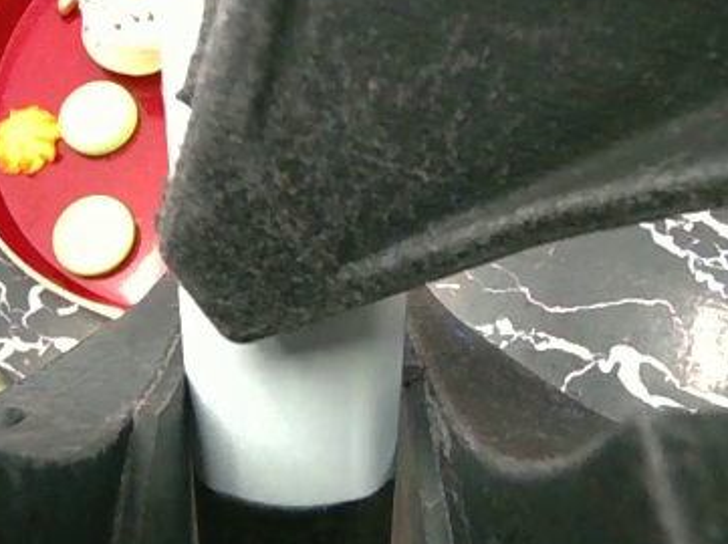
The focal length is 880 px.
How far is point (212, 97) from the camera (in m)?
0.06
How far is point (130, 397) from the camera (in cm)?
8.7
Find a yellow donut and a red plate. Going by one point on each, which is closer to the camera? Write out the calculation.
Yellow donut: at (93, 238), depth ~ 46.6 cm
Red plate: at (29, 63), depth ~ 53.0 cm
Comparison: 46.6 < 53.0
Closer to the camera: yellow donut
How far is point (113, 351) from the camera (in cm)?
9.6
